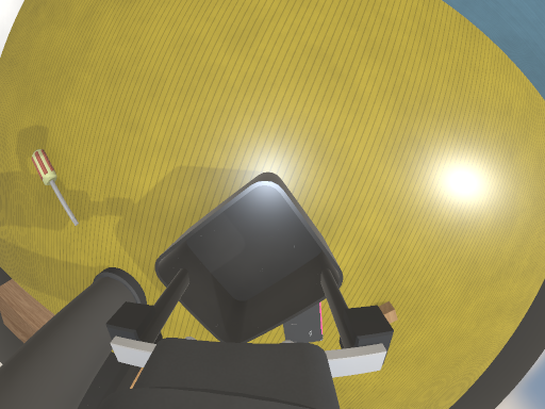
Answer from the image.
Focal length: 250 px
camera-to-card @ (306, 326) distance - 318 millimeters
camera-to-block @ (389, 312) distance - 290 millimeters
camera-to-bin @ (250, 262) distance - 295 millimeters
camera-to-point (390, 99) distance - 256 millimeters
